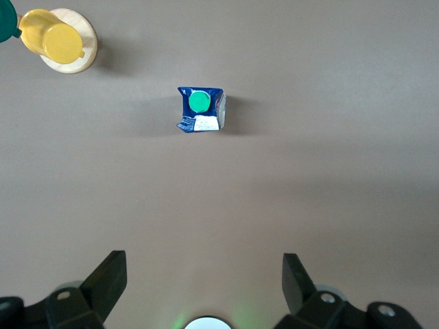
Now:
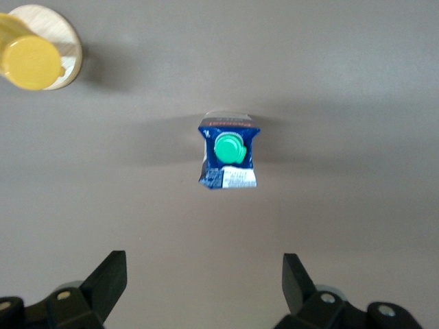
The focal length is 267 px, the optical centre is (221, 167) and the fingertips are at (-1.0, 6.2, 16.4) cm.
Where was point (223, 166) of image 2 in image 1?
[195, 115]
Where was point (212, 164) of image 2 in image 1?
[187, 114]
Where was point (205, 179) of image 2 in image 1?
[181, 124]
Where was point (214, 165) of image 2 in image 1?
[188, 114]
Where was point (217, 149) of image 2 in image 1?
[191, 102]
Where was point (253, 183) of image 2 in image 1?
[216, 127]
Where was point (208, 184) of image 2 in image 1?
[183, 127]
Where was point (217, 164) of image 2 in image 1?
[191, 113]
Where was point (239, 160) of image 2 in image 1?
[205, 109]
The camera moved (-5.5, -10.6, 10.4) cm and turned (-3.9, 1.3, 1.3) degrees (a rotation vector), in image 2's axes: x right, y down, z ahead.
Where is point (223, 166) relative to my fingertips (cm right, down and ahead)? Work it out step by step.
Same point in image 1: (195, 115)
Lens distortion: small
Without the rotation = (195, 115) rotated by (3.9, -1.3, -1.3) degrees = (187, 96)
Parallax in y = 96 - 166 = -70 px
Pixels from centre = 96 - 167 = -71 px
Depth = (focal length * move down - pixels from centre * move ahead) / parallax = (267 * (-10.6) - (-71) * 10.4) / (-70) = (-2830.2 - (-738.4)) / (-70) = -2091.8 / (-70) = 29.9 cm
Right of the camera = (x - centre x) * depth / focal length = (223 - 221) * 29.9 / 267 = 0.2 cm
Down from the camera = (y - centre y) * depth / focal length = (166 - 167) * 29.9 / 267 = -0.1 cm
Offset = (right, down, depth) - fingertips = (0.2, -0.1, 29.9) - (-1.0, 6.2, 16.4) = (1.2, -6.3, 13.5) cm
If I closed now, would that point be between the fingertips? no
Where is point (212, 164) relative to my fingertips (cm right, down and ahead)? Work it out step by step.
Same point in image 1: (187, 114)
Lens distortion: small
Without the rotation = (187, 114) rotated by (3.9, -1.3, -1.3) degrees = (179, 95)
Parallax in y = 95 - 164 = -69 px
Pixels from centre = 95 - 167 = -72 px
Depth = (focal length * move down - pixels from centre * move ahead) / parallax = (267 * (-10.6) - (-72) * 10.4) / (-69) = (-2830.2 - (-748.8)) / (-69) = -2081.4 / (-69) = 30.2 cm
Right of the camera = (x - centre x) * depth / focal length = (212 - 221) * 30.2 / 267 = -1.0 cm
Down from the camera = (y - centre y) * depth / focal length = (164 - 167) * 30.2 / 267 = -0.3 cm
Offset = (right, down, depth) - fingertips = (-1.0, -0.3, 30.2) - (-1.0, 6.2, 16.4) = (0.0, -6.5, 13.8) cm
If I closed now, would that point be between the fingertips? no
